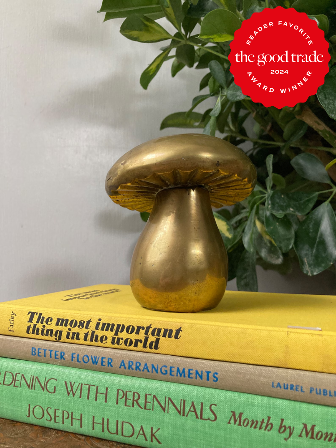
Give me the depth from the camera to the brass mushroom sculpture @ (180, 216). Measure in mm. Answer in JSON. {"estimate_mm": 311}
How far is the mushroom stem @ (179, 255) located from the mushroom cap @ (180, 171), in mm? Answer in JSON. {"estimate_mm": 47}
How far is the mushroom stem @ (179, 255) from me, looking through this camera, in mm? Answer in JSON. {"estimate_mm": 301}
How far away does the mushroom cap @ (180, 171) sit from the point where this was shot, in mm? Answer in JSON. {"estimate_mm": 295}
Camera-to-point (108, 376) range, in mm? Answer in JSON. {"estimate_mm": 289}
